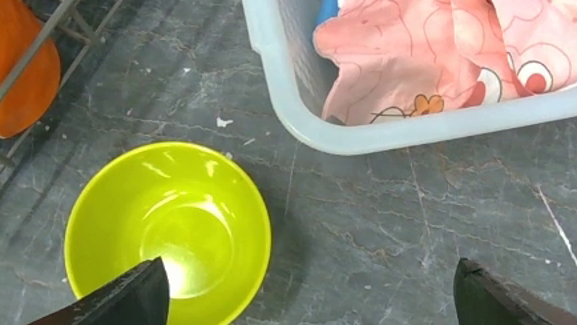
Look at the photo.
In this shot, the vertical image direction of the lime-green bowl at pixel x=172, y=204 with respect to the thin white scratch at pixel x=571, y=255 is up.
For horizontal centring in the image, the thin white scratch at pixel x=571, y=255 has to move to the left.
If the robot picked up the lime-green bowl at pixel x=172, y=204, it would carry it to the thin white scratch at pixel x=571, y=255 by moving it to the right in the frame.
